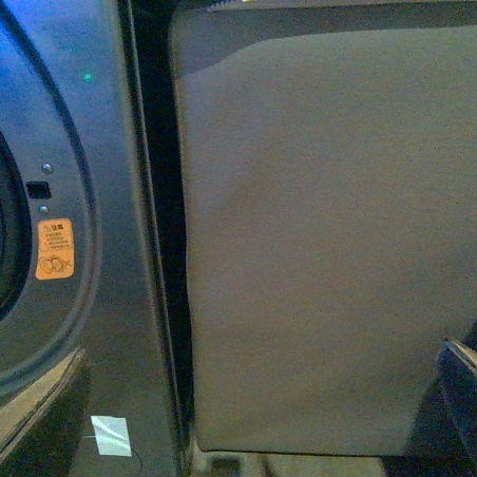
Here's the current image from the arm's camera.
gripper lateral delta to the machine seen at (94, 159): 3.9 inches left.
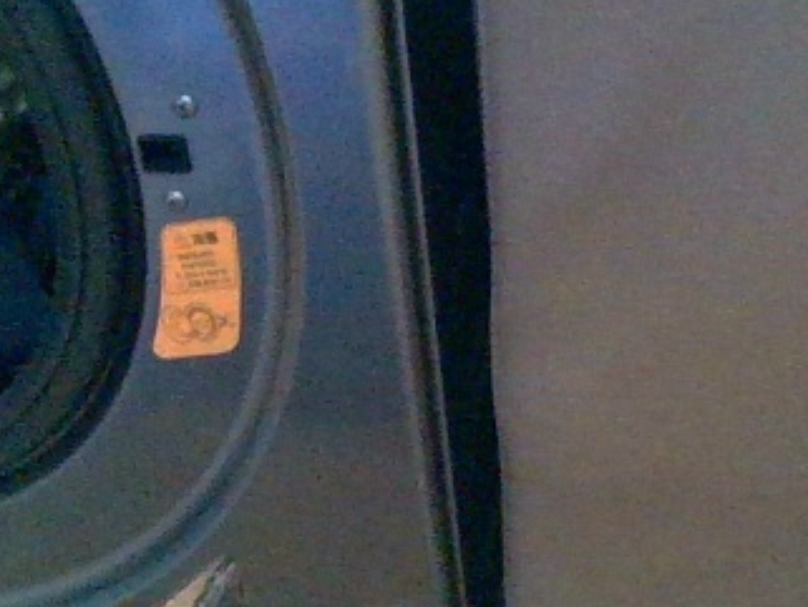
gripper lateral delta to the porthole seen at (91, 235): 7.1 inches left.
